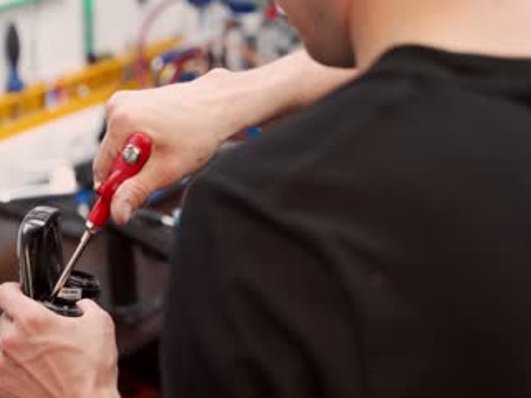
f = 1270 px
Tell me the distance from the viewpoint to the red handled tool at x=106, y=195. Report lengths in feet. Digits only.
4.1
